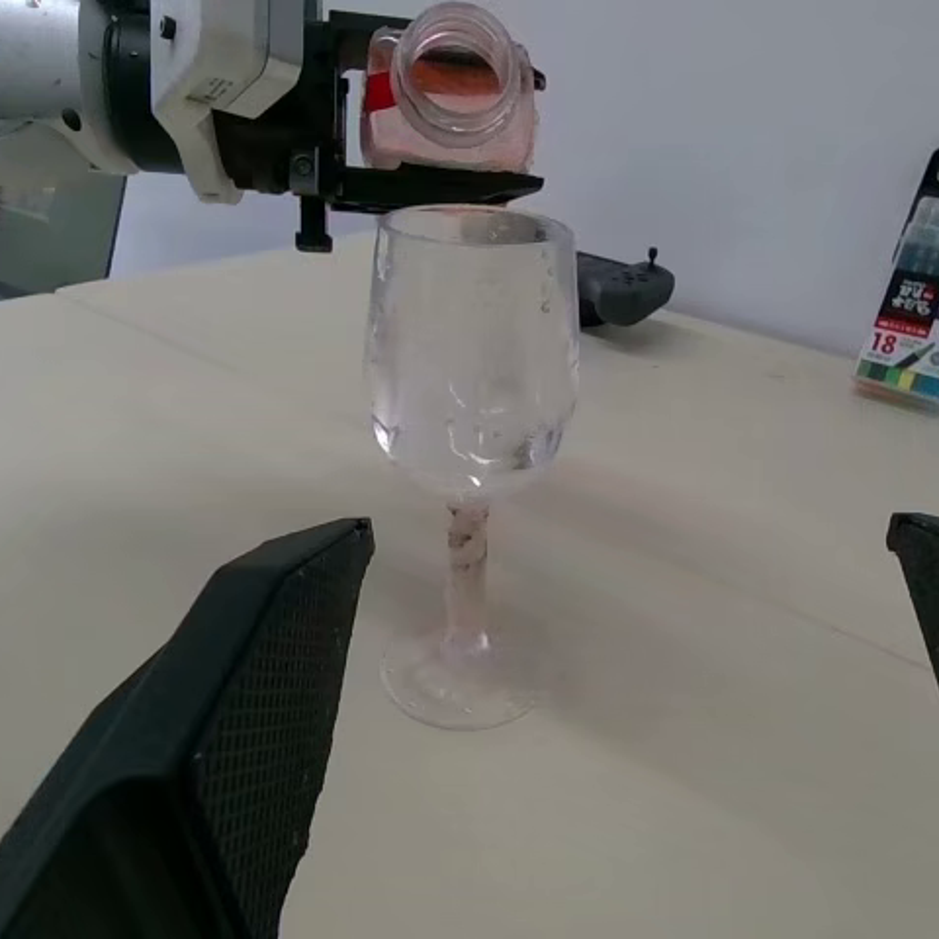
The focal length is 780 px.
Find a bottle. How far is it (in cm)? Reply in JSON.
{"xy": [450, 83], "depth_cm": 26.0}
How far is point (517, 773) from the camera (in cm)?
26.1
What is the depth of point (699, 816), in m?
0.25
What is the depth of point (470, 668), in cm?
30.4
